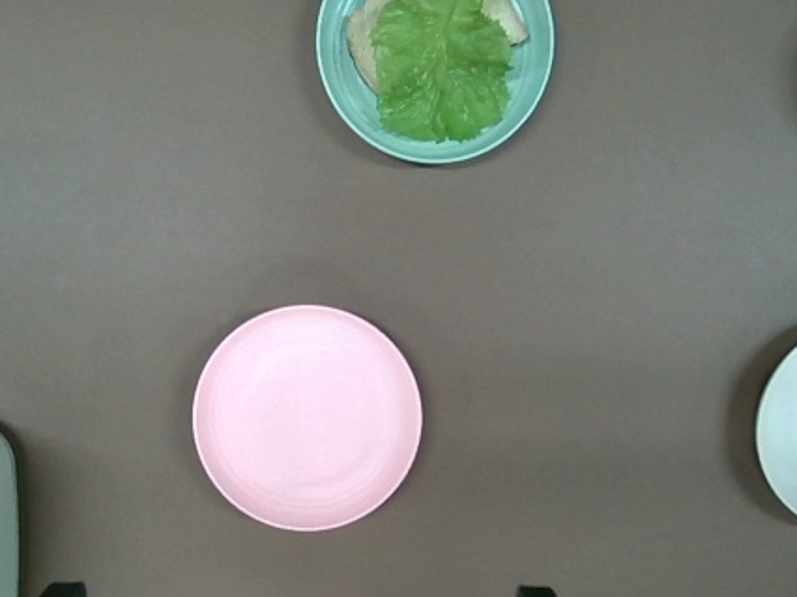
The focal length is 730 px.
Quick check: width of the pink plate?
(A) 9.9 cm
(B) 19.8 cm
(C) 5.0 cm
(B) 19.8 cm
